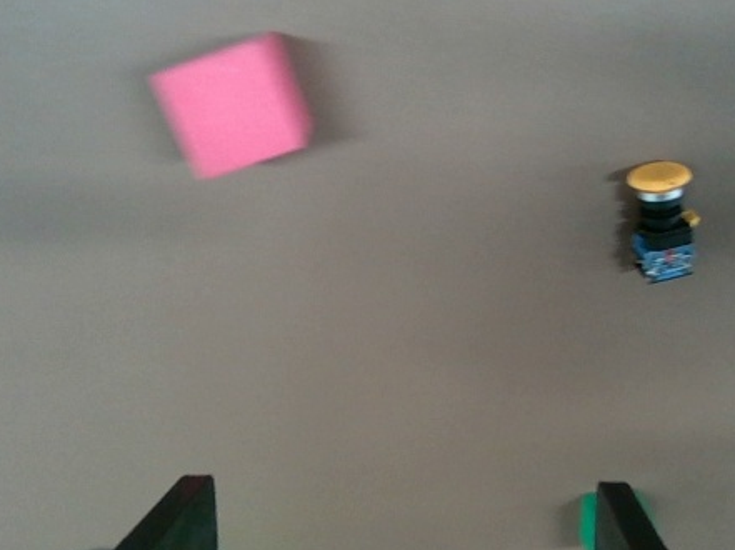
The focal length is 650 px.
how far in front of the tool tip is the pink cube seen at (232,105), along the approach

18.4 cm

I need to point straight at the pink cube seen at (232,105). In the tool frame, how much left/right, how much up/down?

left: 10.2 cm, then up: 13.3 cm

